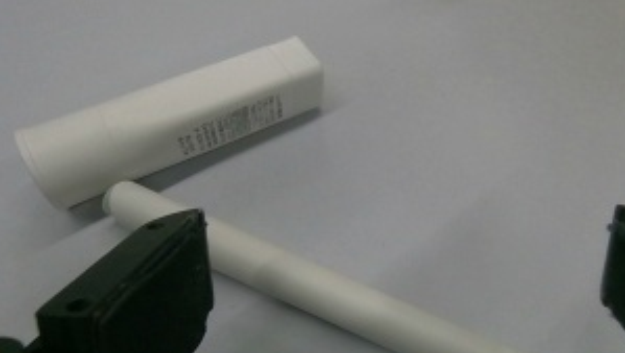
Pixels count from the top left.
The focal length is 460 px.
- What's the distance between the white tube @ (168, 124) and the white marker @ (356, 312)?
1) 0.036 m 2) 0.076 m 3) 0.348 m 4) 0.163 m
- 2
- How far does the spot at (590, 59) sit from the spot at (500, 40)?
1) 0.022 m 2) 0.013 m 3) 0.038 m
- 3
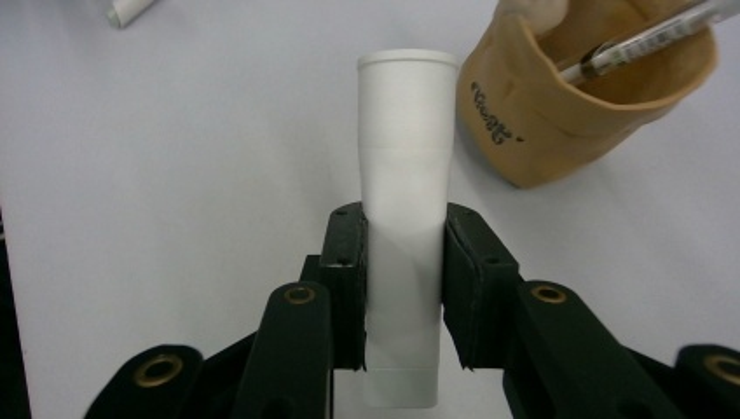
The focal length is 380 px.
- What's the distance between the cup @ (561, 114) and the marker @ (405, 131)?
1) 0.198 m 2) 0.305 m 3) 0.084 m 4) 0.129 m
- 3
- How far does the spot at (248, 213) sit from the spot at (25, 245)?
1) 0.113 m 2) 0.187 m 3) 0.042 m 4) 0.069 m
- 1
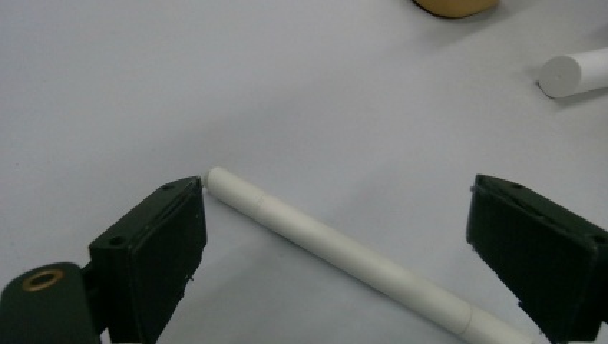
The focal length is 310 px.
- What's the distance between the stick @ (344, 254) and the spot at (119, 265)?
1) 0.160 m 2) 0.044 m 3) 0.084 m 4) 0.023 m
- 3
- How far does the spot at (409, 297) sit from the spot at (238, 274)?
1) 0.042 m 2) 0.067 m 3) 0.107 m
- 2
